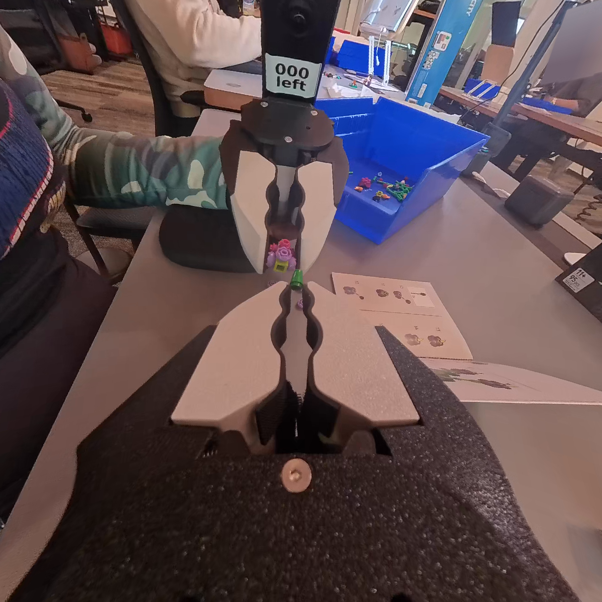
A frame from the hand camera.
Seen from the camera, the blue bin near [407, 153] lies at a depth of nineteen inches.
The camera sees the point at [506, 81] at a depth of eighty-seven inches.
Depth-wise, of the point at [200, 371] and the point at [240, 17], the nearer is the point at [200, 371].
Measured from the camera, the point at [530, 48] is one hundred fifty-two inches away.
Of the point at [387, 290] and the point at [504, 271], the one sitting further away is the point at [504, 271].
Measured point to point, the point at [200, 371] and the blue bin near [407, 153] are twenty-two inches apart.
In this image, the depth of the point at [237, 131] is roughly seven inches.
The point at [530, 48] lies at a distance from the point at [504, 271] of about two hundred forty inches.
